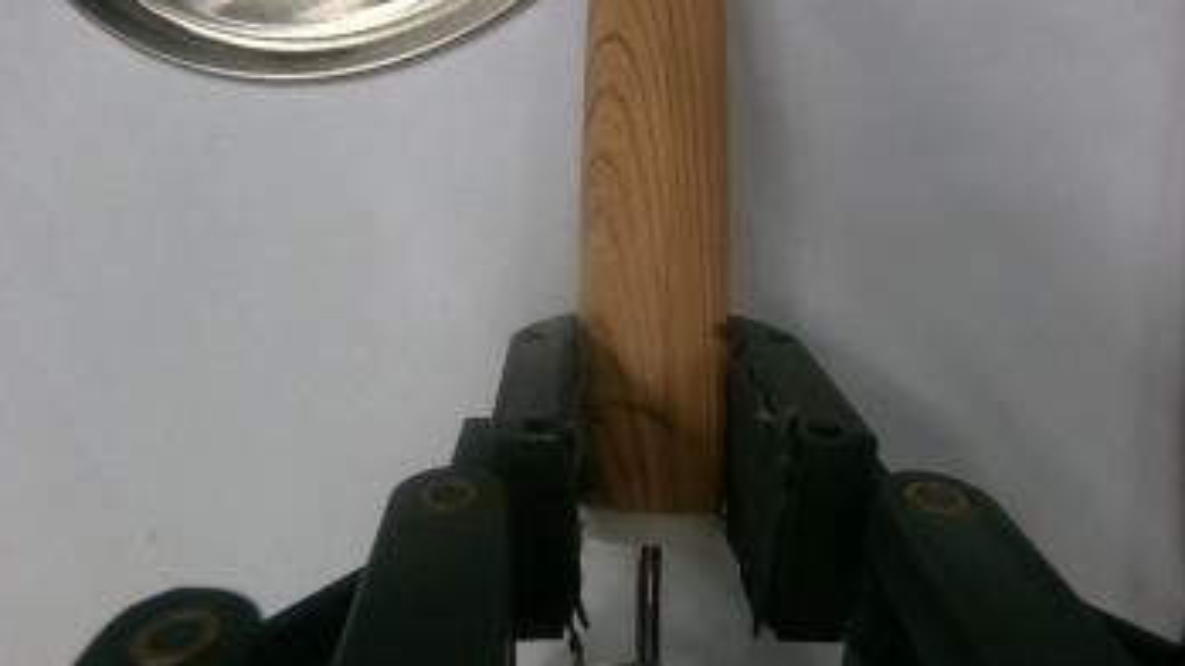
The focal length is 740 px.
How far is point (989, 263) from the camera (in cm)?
11.7
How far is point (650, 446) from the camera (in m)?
0.092
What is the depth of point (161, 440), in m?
0.135
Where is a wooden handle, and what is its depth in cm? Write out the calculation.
Location: (653, 141)
Endpoints: (582, 227), (724, 227)
Span in the image = 724 - 582 = 142 px
True span ≈ 1.8 cm
Depth = focal length · true span / span in the image = 740 · 1.8 / 142 = 9.4 cm
